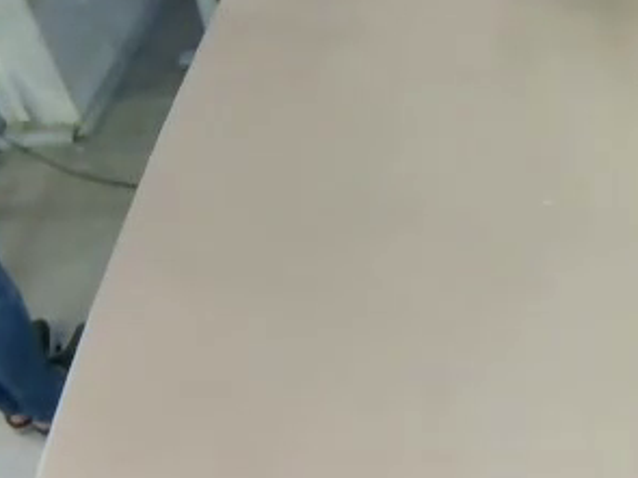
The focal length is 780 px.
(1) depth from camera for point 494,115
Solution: 74 cm
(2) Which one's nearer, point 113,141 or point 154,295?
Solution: point 154,295
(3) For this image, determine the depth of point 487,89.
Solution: 76 cm
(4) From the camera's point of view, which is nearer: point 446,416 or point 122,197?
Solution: point 446,416
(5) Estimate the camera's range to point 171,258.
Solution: 69 cm
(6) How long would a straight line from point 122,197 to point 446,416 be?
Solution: 171 cm
